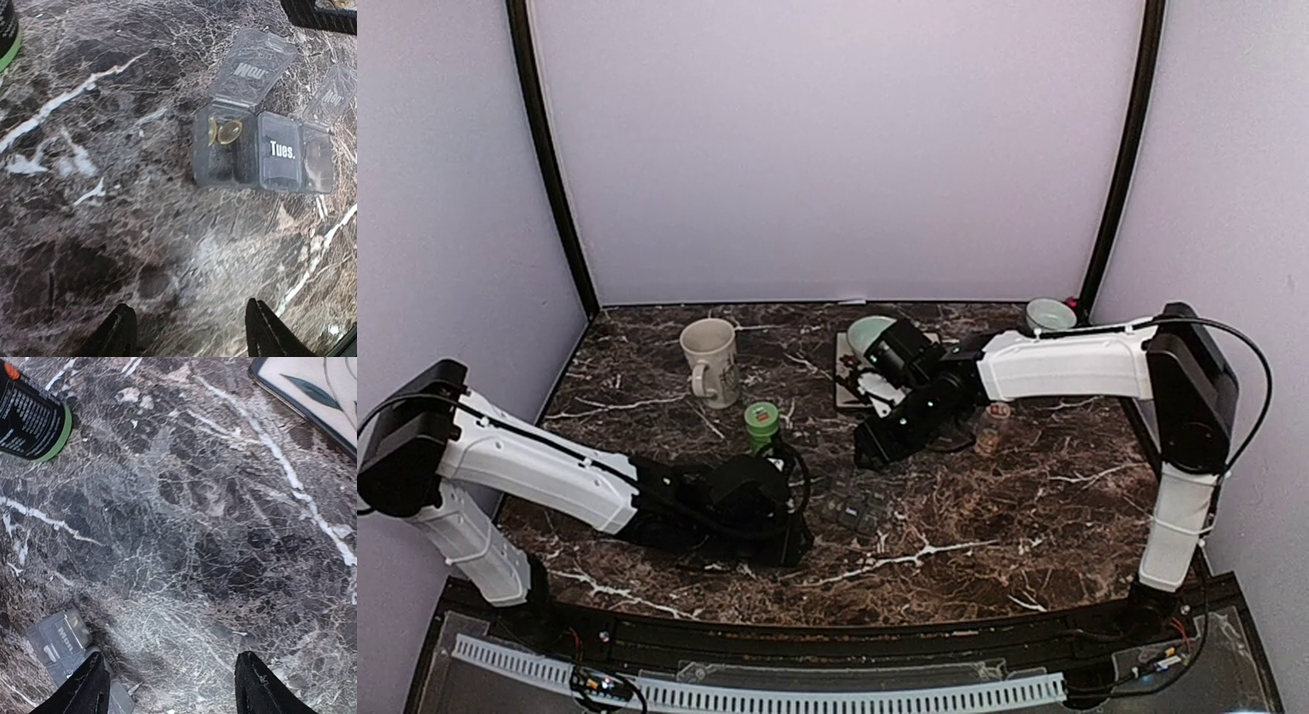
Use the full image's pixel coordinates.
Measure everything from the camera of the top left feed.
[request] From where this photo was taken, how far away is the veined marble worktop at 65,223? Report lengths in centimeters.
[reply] It's 10.7 cm away.
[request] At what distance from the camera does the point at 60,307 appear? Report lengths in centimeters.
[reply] The camera is 10.0 cm from the point at 60,307.
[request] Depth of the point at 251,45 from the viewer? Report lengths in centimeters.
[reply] 8.7 cm.
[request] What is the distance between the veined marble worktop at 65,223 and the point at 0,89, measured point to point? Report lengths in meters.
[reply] Straight line: 0.077 m.
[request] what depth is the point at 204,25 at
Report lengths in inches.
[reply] It's roughly 5.7 in from the lens.
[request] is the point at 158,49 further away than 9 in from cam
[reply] No.
